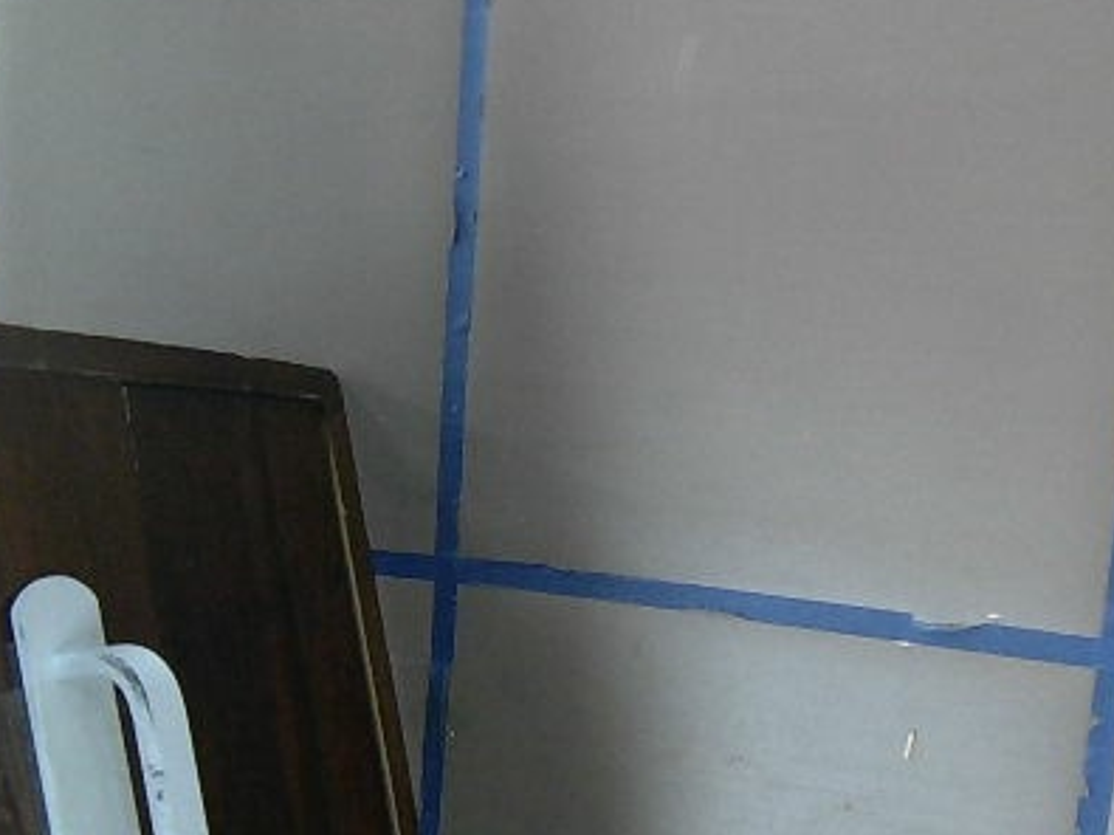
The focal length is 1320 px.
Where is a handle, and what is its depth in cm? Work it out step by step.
Location: (69, 667)
Edge pixels: (50, 826), (200, 799)
Size in pixels = √((200 - 50)² + (826 - 799)²) = 152 px
True size ≈ 3.8 cm
Distance from the camera = focal length · true size / size in pixels = 1320 · 3.8 / 152 = 33.0 cm
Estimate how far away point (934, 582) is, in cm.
42.1
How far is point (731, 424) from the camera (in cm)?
44.0
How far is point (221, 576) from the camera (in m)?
0.417
